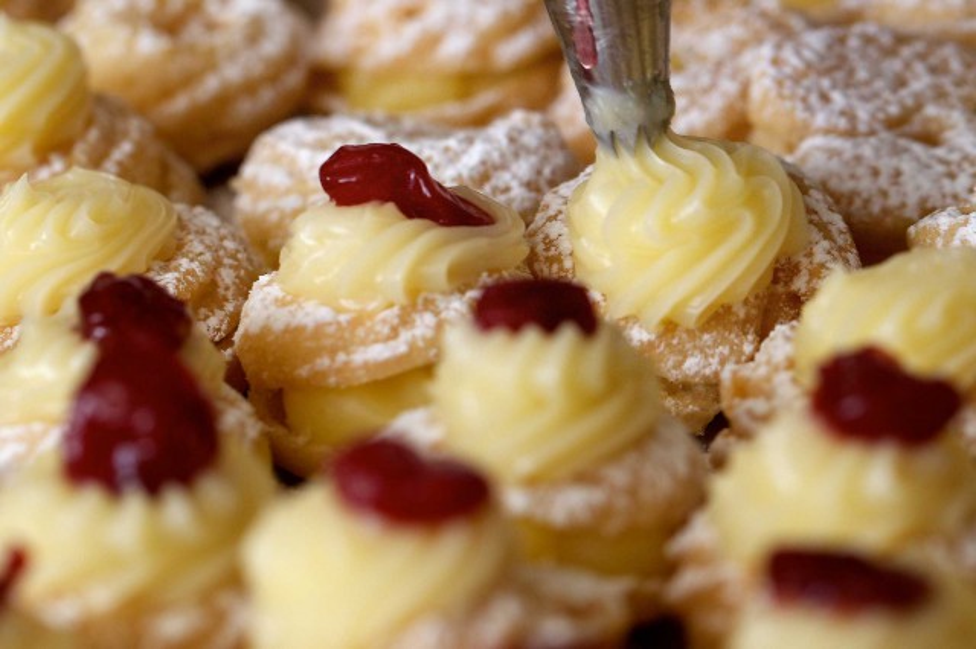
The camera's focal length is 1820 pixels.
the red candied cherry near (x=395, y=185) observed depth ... 29 centimetres
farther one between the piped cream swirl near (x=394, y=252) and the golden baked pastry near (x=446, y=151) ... the golden baked pastry
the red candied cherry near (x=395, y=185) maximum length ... 3 centimetres
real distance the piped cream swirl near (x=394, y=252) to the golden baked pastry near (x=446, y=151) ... 6 centimetres
